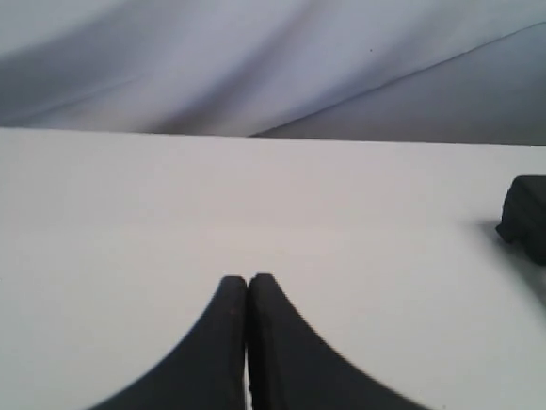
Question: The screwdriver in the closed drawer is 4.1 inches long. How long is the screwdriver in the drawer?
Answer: The screwdriver in the drawer is 4.1 inches long.

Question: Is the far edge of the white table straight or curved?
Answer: Straight

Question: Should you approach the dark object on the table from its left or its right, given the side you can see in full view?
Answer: Left

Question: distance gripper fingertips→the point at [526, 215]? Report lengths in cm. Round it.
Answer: 41

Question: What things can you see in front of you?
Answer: A white table, a dark object, a pale cloth backdrop and your gripper

